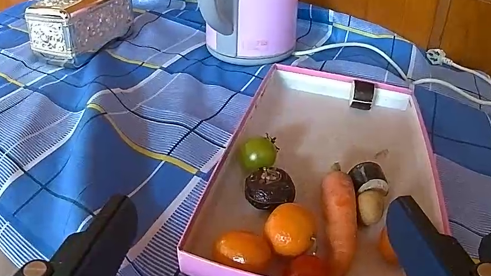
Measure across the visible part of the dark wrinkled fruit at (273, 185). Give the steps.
Real span: about 3.9 cm
Endpoints: (245, 198), (291, 178)
Apparent span = sqrt((291 - 245)^2 + (198 - 178)^2) = 50 px
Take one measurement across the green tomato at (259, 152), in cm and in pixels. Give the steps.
Real span: about 3.5 cm
Endpoints: (238, 157), (278, 148)
Apparent span = sqrt((278 - 238)^2 + (157 - 148)^2) = 41 px
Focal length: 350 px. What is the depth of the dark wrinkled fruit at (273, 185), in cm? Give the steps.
Depth = focal length * real span / apparent span = 350 * 3.9 / 50 = 27.3 cm
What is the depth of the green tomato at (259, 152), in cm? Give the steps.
Depth = focal length * real span / apparent span = 350 * 3.5 / 41 = 29.9 cm
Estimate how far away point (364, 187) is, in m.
0.266
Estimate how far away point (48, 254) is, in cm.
20.4
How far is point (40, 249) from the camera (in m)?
0.206
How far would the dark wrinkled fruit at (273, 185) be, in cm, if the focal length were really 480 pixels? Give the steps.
Depth = focal length * real span / apparent span = 480 * 3.9 / 50 = 37.4 cm
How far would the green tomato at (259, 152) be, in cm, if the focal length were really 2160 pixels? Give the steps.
Depth = focal length * real span / apparent span = 2160 * 3.5 / 41 = 184.4 cm
